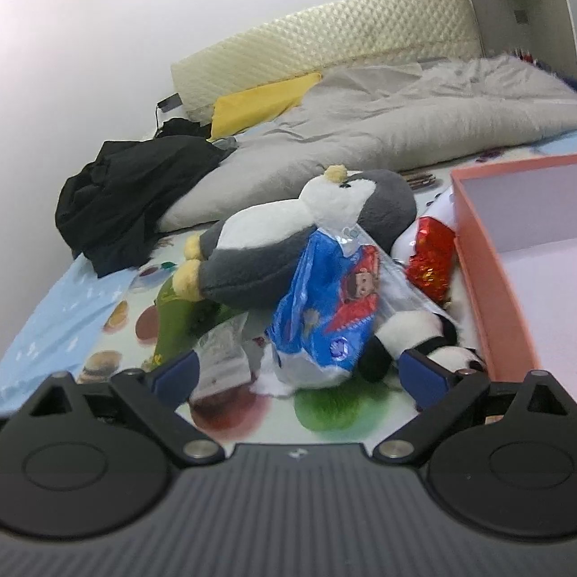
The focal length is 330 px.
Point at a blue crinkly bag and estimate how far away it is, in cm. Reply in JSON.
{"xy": [322, 322], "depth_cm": 30.7}
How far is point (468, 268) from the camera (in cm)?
31.4
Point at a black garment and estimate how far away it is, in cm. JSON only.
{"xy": [108, 211], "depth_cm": 68.5}
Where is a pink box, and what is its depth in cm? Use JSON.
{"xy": [554, 242], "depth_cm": 33.4}
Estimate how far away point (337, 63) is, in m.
1.574
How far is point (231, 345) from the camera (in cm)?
33.0
